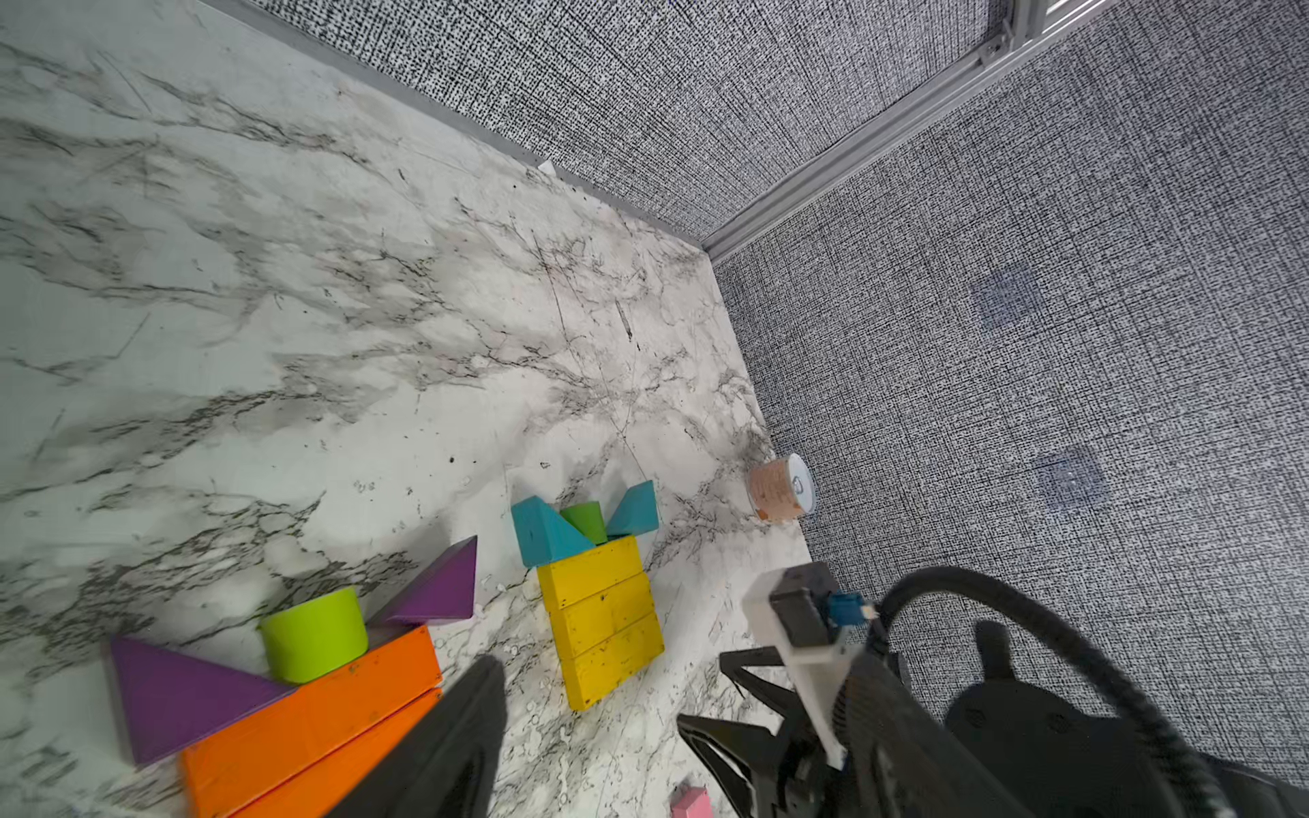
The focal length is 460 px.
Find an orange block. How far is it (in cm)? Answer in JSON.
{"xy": [252, 756], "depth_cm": 17.0}
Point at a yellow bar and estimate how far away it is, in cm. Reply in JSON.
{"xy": [575, 577], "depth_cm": 31.4}
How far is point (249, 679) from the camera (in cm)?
16.6
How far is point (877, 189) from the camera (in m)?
0.650
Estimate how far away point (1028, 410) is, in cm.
57.1
